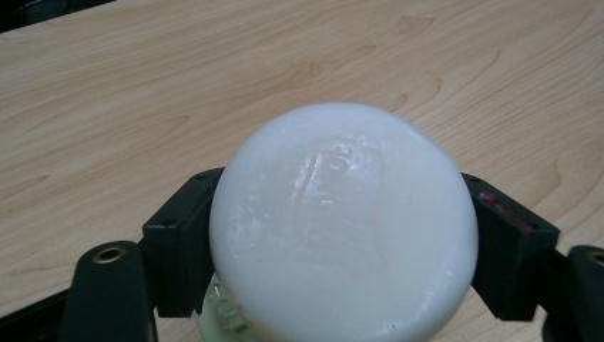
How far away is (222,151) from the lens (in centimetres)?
21.1

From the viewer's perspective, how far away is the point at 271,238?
0.229 ft

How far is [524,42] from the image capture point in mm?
263

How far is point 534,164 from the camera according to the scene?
20.4cm

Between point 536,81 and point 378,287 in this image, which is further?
point 536,81

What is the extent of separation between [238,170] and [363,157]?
3.1 centimetres

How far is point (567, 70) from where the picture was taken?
0.246 m

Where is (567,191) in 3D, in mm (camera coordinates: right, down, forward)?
(168, 13, 194)

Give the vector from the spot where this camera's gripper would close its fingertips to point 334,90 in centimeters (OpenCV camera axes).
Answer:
(1.5, -6.9, 12.4)

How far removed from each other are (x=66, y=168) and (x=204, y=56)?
0.132 m

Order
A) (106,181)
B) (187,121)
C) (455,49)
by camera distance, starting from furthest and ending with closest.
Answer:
(455,49), (187,121), (106,181)

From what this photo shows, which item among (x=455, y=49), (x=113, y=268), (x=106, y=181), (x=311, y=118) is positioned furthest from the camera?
(x=455, y=49)

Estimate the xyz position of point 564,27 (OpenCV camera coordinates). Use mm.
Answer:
(232, -127, 272)

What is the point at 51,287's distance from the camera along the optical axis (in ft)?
0.552

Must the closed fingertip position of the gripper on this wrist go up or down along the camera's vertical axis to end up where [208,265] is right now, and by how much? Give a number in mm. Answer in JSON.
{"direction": "down", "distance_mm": 17}

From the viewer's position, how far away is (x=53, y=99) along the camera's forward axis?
0.772 feet

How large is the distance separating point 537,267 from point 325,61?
0.219m

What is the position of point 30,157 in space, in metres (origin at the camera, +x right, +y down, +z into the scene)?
(-0.186, -0.009, 0.209)

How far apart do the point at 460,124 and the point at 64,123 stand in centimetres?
28.7

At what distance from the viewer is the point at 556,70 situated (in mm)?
246

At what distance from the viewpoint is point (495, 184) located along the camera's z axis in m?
0.196

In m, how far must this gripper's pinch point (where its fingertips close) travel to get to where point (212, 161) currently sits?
0.117

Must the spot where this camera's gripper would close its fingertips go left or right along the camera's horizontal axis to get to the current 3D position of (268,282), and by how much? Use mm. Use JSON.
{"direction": "left", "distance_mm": 17}

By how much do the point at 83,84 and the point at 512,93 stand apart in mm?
334

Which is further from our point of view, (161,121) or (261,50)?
(261,50)

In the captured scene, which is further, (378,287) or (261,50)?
(261,50)
